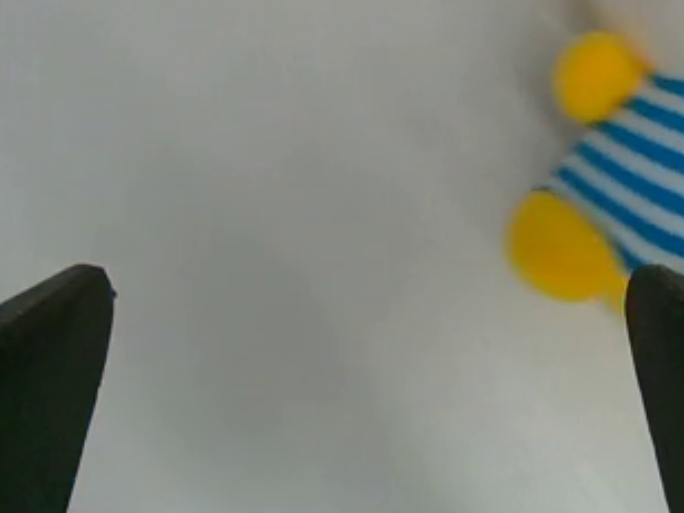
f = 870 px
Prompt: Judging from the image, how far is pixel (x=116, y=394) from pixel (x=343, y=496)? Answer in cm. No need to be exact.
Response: 11 cm

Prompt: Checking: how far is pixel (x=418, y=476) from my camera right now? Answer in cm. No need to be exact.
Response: 37 cm

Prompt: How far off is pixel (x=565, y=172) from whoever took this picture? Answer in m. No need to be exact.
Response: 0.28 m

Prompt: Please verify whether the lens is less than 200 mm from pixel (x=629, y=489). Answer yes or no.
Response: no

